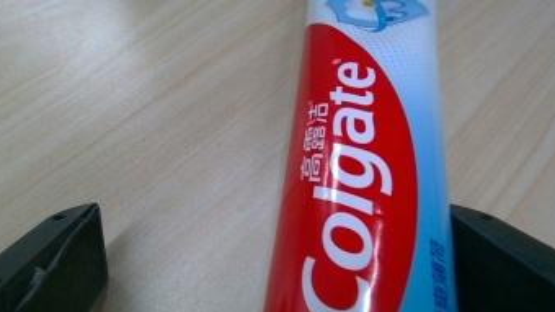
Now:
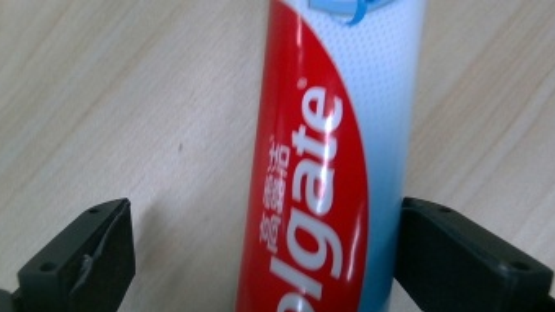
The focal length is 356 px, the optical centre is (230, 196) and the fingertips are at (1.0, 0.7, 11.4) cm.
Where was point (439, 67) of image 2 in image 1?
[457, 100]
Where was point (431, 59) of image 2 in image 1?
[448, 94]
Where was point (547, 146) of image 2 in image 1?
out of view
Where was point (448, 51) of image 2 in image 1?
[462, 88]
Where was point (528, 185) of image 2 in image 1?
out of view
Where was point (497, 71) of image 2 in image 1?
[511, 104]
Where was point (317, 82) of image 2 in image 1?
[350, 59]
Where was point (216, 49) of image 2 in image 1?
[258, 75]
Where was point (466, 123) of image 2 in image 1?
[493, 142]
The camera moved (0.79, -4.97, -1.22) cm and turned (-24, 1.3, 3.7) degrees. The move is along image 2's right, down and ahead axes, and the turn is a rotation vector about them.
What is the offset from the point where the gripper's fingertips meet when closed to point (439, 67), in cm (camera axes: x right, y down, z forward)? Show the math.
Same point in image 1: (457, 100)
Lens distortion: small
With the camera's turn undone = (457, 100) rotated by (24, -1.3, -3.7) degrees = (487, -110)
Parallax in y = -110 - 67 = -177 px
Pixels from centre = -110 - 196 = -306 px
Depth = (focal length · move down - pixels from centre · move ahead) / parallax = (356 · (-4.97) - (-306) · (-1.22)) / (-177) = (-1769.32 - 373.32) / (-177) = -2142.64 / (-177) = 12.1 cm
Right of the camera = (x - centre x) · depth / focal length = (439 - 230) · 12.1 / 356 = 7.1 cm
Down from the camera = (y - centre y) · depth / focal length = (67 - 196) · 12.1 / 356 = -4.4 cm
Offset = (right, down, depth) - fingertips = (7.1, -4.4, 12.1) - (1.0, 0.7, 11.4) = (6.1, -5.1, 0.7) cm
Between the fingers? no
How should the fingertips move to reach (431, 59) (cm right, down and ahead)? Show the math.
Same point in image 1: (448, 94)
Lens distortion: small
With the camera's turn undone = (448, 94) rotated by (24, -1.3, -3.7) degrees = (478, -118)
Parallax in y = -118 - 59 = -177 px
Pixels from centre = -118 - 196 = -314 px
Depth = (focal length · move down - pixels from centre · move ahead) / parallax = (356 · (-4.97) - (-314) · (-1.22)) / (-177) = (-1769.32 - 383.08) / (-177) = -2152.4 / (-177) = 12.2 cm
Right of the camera = (x - centre x) · depth / focal length = (431 - 230) · 12.2 / 356 = 6.9 cm
Down from the camera = (y - centre y) · depth / focal length = (59 - 196) · 12.2 / 356 = -4.7 cm
Offset = (right, down, depth) - fingertips = (6.9, -4.7, 12.2) - (1.0, 0.7, 11.4) = (5.9, -5.4, 0.8) cm
Between the fingers? no
